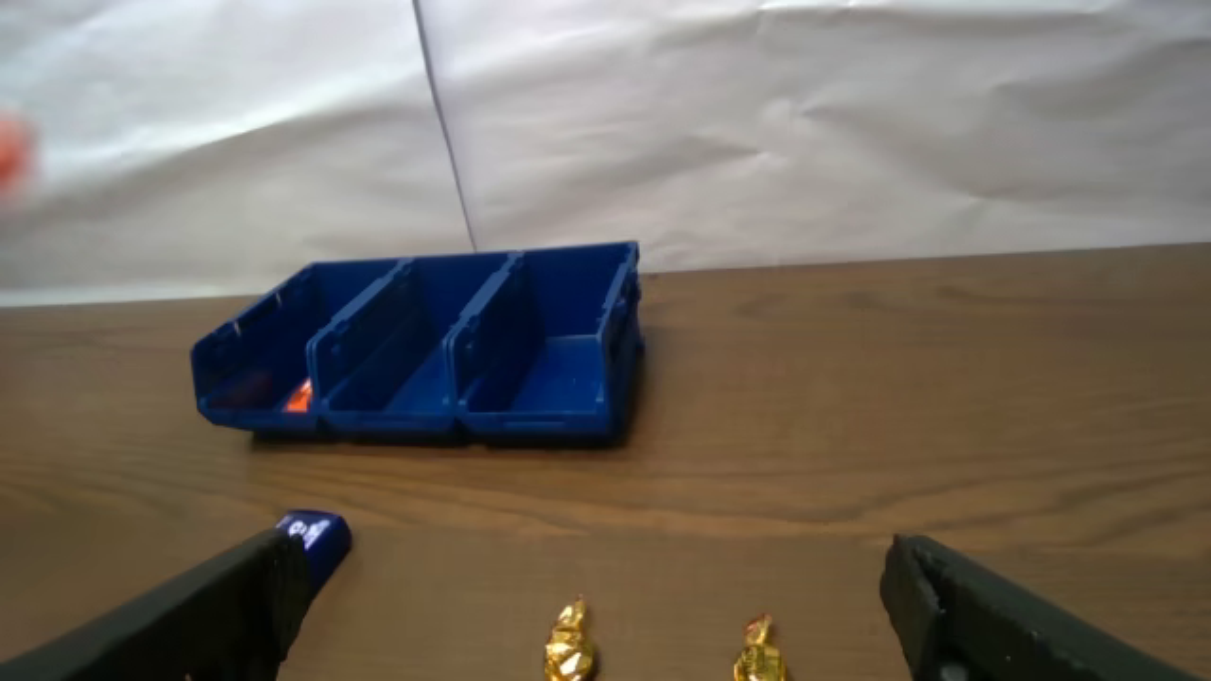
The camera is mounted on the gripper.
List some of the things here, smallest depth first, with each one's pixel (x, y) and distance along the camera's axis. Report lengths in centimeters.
blue plastic bin: [245, 371]; 46.3 cm
blue plastic bin: [381, 366]; 46.9 cm
blue plastic bin: [551, 345]; 51.8 cm

